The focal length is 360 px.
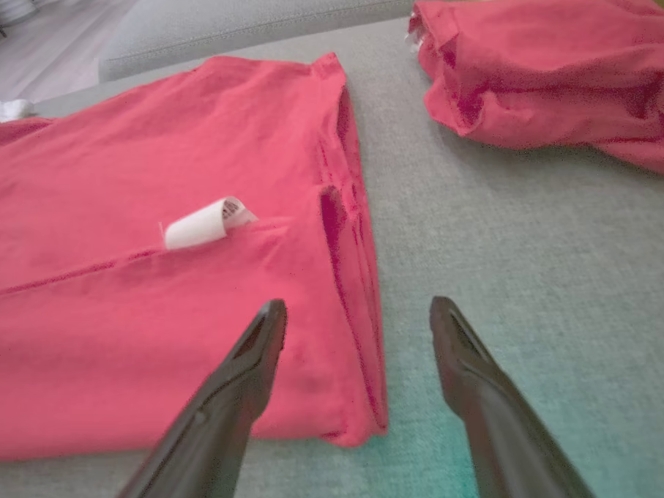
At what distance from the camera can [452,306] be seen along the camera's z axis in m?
0.09

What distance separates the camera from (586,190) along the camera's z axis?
15.5cm

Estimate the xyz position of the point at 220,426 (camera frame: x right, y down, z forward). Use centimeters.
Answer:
(-2.1, 3.4, 6.8)

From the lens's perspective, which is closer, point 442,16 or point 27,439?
point 27,439

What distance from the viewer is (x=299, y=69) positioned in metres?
0.25

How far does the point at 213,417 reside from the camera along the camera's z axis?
0.07 metres

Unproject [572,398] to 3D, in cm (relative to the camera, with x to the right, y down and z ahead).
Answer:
(7.6, 4.7, 10.6)

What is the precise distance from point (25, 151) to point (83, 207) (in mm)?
103

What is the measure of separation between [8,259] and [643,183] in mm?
306

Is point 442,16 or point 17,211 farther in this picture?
point 17,211

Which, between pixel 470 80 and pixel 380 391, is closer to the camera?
pixel 380 391

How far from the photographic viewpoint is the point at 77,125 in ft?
0.84

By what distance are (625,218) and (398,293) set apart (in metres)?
0.10

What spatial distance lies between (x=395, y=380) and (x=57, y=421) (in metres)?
0.12

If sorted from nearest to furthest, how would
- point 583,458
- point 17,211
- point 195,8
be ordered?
point 583,458 → point 17,211 → point 195,8

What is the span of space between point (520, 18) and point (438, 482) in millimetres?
209

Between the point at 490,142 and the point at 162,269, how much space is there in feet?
0.50

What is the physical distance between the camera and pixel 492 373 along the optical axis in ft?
0.24

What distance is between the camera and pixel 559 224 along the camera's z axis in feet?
0.48

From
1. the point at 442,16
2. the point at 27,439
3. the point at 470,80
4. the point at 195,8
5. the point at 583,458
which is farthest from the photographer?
the point at 195,8

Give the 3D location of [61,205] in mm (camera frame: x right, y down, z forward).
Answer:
(-150, -24, 207)

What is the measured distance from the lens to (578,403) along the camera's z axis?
104 mm

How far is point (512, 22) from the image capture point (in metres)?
0.18
